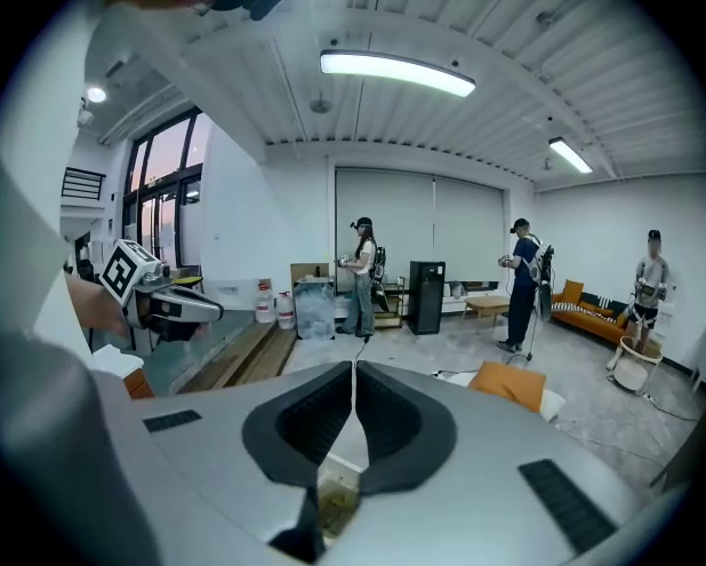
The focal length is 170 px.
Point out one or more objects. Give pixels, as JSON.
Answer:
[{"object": "bin", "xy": [331, 503]}]

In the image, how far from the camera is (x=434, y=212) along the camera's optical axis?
280.9cm

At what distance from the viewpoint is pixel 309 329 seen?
226.9cm

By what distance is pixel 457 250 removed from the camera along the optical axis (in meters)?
2.939

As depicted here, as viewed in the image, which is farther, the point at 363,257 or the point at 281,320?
the point at 281,320

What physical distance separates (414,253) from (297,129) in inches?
105.06

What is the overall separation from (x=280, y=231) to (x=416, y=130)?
2533mm

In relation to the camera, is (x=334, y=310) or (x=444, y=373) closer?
(x=444, y=373)

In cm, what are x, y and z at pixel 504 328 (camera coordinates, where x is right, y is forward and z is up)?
(254.5, 230.7, -77.8)

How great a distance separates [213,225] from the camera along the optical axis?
2.444 meters

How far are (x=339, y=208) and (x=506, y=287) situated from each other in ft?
12.365

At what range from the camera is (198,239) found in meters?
2.723

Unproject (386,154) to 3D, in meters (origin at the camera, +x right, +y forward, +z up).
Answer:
(0.537, 2.394, 2.072)

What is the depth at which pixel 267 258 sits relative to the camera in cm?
260.5

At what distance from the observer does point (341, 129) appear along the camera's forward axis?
6.538ft

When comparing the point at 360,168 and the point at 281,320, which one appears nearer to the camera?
the point at 281,320

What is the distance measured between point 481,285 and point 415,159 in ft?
9.833

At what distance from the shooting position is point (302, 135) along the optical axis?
208.1 centimetres
